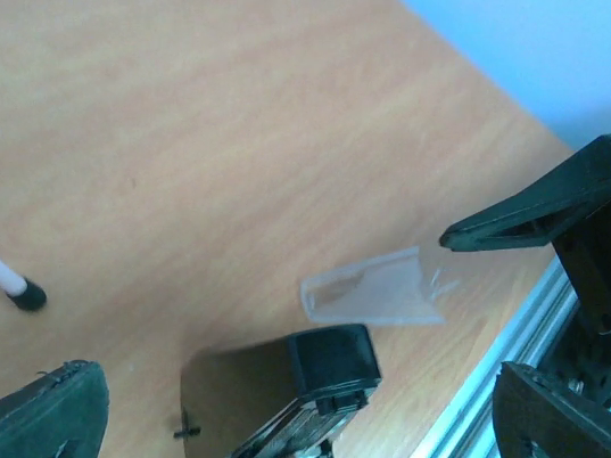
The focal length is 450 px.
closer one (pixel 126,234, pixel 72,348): pixel 72,348
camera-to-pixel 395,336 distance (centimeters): 41.8
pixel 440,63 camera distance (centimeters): 67.1
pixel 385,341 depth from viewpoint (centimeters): 41.3
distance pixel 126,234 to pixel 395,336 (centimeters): 26.1
